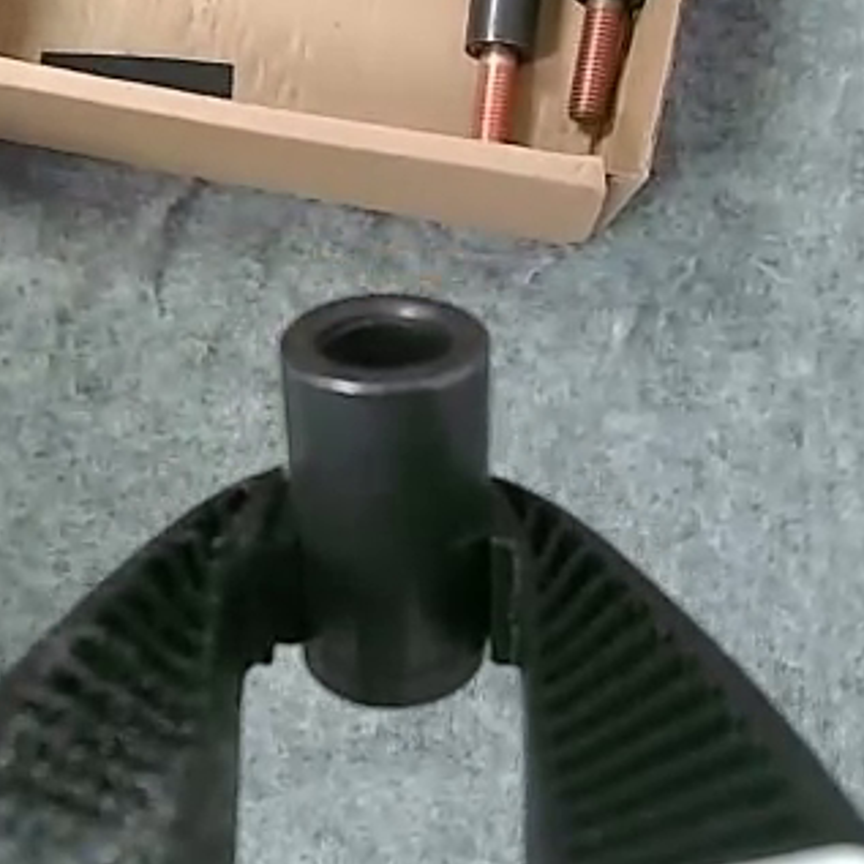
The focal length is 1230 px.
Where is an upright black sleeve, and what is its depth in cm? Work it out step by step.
Position in the image: (388, 483)
Opposite edges: (383, 295), (395, 703)
Span in pixels = √((395 - 383)² + (703 - 295)²) = 408 px
Actual span ≈ 4.4 cm
Depth = focal length · actual span / span in pixels = 1230 · 4.4 / 408 = 13.3 cm
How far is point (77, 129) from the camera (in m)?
0.29
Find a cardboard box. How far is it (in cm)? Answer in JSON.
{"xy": [162, 118], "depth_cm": 26.1}
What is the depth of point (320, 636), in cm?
13.2
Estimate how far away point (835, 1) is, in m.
0.32
